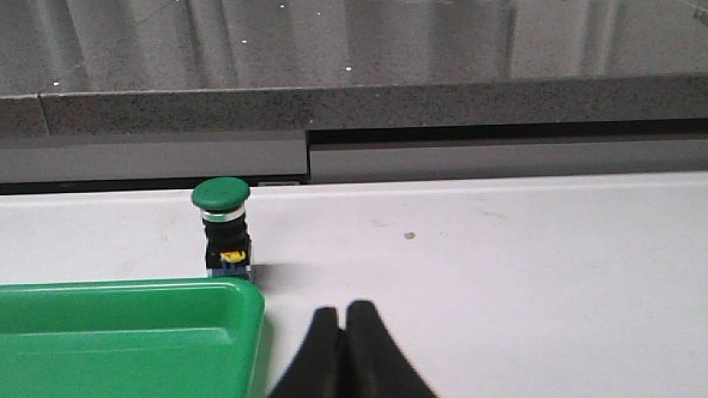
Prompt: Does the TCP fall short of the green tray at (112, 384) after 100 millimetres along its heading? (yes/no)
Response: yes

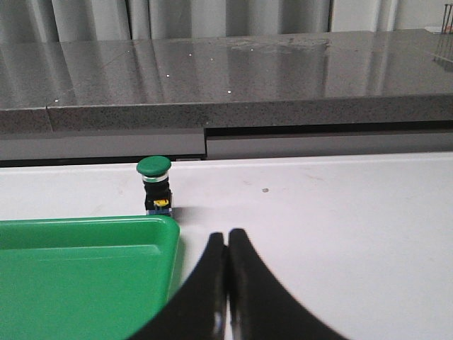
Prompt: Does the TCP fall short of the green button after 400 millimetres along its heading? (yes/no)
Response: no

